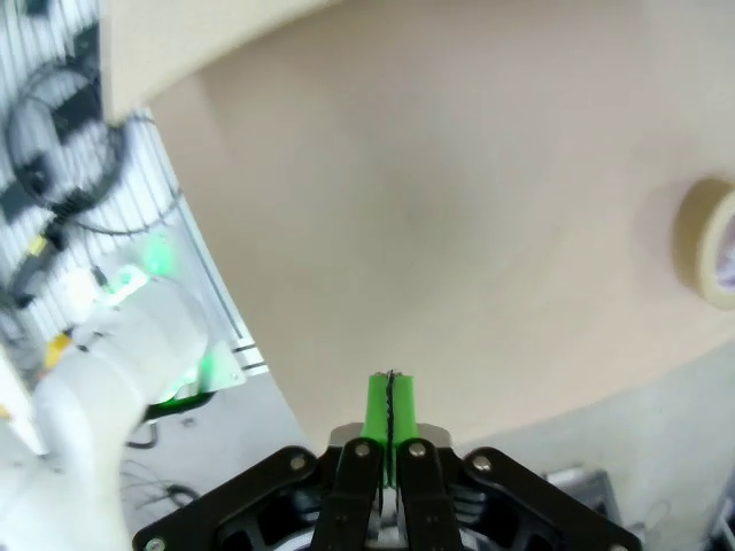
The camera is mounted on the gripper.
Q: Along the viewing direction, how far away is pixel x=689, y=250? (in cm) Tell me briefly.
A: It's roughly 27.9cm from the lens.
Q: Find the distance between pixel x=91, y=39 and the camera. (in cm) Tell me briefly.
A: The camera is 37.1cm from pixel x=91, y=39.
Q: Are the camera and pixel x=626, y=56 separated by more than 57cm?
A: No
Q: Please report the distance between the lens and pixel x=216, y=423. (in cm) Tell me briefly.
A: About 154.1cm from the camera.
